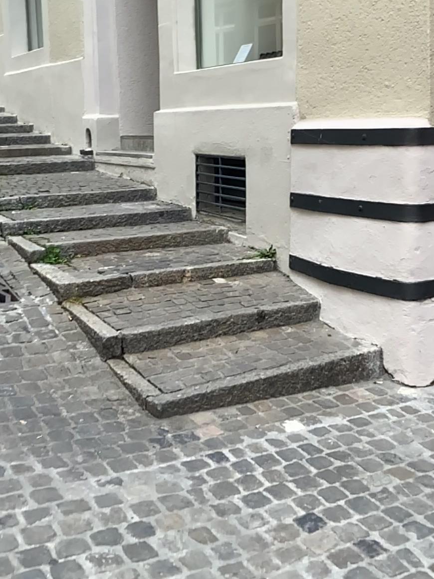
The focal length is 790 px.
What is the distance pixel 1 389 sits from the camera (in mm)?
3276

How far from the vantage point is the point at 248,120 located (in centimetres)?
480

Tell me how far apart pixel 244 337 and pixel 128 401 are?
748 mm

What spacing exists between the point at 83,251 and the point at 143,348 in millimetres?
1204

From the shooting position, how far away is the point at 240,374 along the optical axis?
140 inches

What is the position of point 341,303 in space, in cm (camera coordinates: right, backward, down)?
(62, -397, 7)

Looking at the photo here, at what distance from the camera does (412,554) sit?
2435mm

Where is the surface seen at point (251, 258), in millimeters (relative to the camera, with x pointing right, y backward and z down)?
(208, -4725, -183)

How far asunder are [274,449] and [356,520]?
1.68 feet

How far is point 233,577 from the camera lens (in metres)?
2.30

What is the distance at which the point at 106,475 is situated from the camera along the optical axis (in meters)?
2.76

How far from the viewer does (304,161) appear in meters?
4.17

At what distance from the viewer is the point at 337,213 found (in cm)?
396

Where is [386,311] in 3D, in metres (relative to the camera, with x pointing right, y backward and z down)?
(0.80, -3.74, 0.10)

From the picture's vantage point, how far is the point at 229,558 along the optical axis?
2.38 meters
